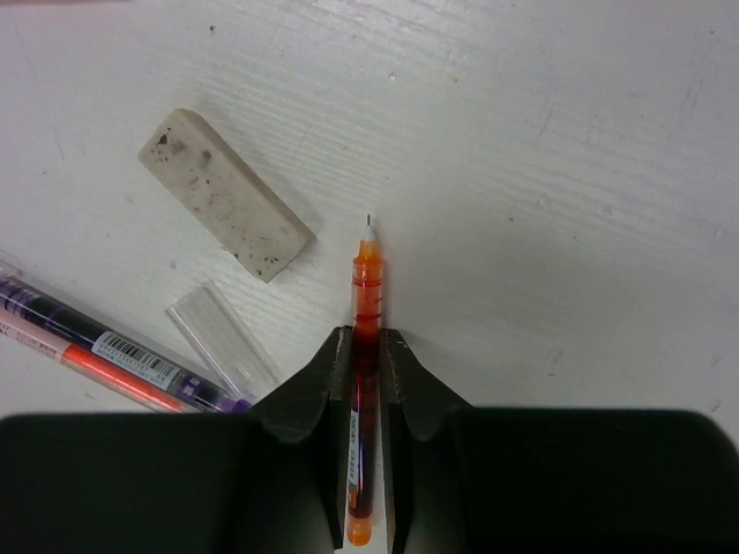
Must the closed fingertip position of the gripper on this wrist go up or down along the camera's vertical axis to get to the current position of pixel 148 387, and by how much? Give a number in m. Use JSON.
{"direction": "down", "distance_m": 0.019}

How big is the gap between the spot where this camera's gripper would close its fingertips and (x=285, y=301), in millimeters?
29

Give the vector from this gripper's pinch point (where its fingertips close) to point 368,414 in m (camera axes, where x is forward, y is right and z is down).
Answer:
(0.004, 0.001, 0.026)

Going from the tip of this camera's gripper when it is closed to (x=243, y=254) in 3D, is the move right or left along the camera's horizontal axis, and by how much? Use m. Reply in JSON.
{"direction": "left", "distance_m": 0.037}

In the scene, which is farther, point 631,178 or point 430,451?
point 631,178

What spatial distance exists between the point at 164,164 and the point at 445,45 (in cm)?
8.7

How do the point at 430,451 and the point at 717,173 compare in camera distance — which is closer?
the point at 430,451

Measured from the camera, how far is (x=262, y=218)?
13.3 cm

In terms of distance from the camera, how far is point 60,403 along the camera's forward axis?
0.177 m

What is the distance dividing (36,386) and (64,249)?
60 mm

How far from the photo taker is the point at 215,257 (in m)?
0.150

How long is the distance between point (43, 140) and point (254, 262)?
3.24 inches

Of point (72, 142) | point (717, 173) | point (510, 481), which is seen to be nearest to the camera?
point (510, 481)

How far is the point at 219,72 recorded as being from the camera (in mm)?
133

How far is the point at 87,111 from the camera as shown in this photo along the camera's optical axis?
0.142 m

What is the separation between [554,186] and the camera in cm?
13.0

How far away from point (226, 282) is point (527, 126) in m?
0.105

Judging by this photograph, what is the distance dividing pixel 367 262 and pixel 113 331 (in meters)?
0.098

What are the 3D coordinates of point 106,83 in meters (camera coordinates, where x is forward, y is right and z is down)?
(0.138, -0.080, -0.059)

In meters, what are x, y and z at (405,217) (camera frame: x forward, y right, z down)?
(0.138, 0.012, -0.017)

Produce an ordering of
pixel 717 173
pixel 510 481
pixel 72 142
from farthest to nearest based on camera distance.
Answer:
pixel 72 142 > pixel 717 173 > pixel 510 481

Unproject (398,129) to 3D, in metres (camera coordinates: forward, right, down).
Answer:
(0.131, 0.010, -0.042)

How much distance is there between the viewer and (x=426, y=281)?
14.3 centimetres

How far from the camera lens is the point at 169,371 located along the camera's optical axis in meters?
0.161

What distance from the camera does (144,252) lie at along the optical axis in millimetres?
153

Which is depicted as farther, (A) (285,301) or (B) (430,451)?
(A) (285,301)
